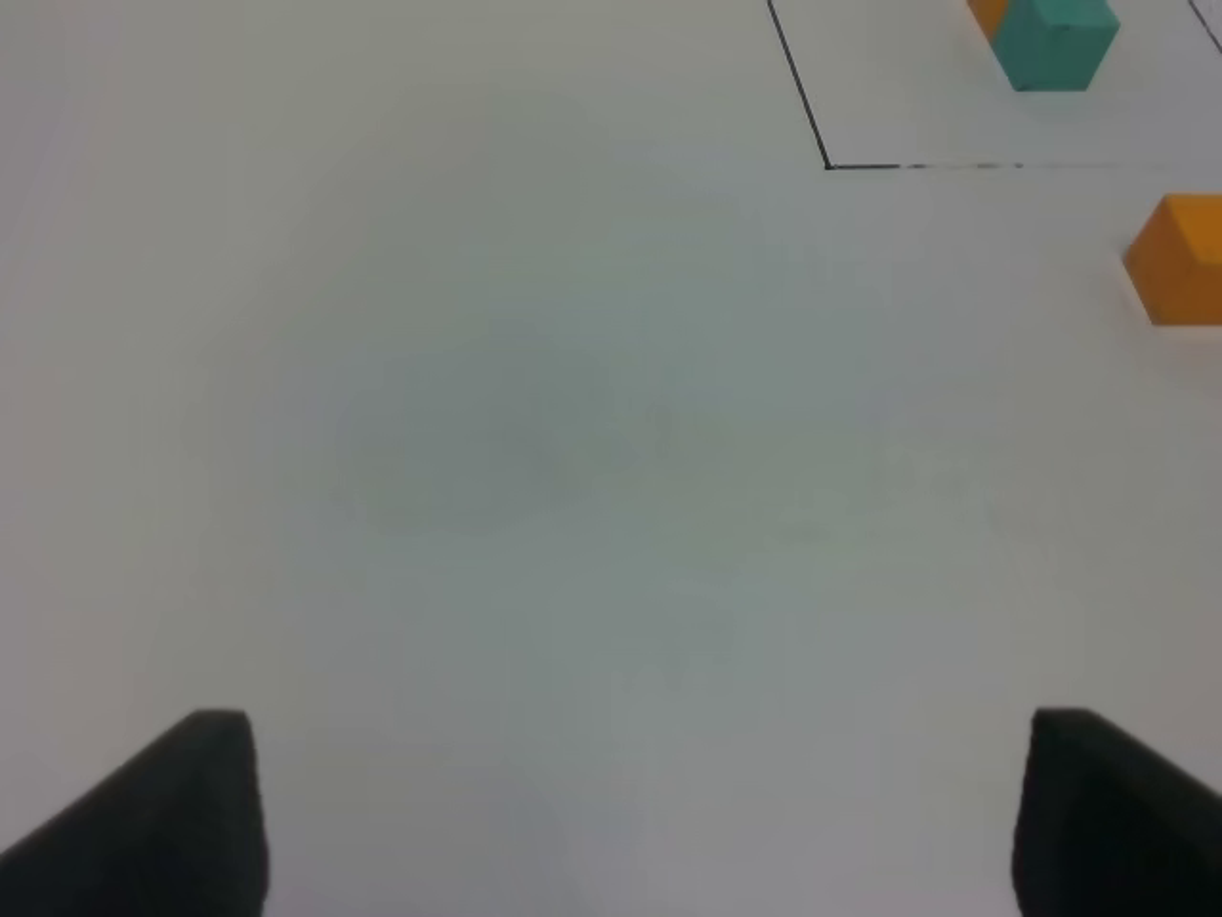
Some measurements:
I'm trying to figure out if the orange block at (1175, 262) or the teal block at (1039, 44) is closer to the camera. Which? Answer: The orange block, I think.
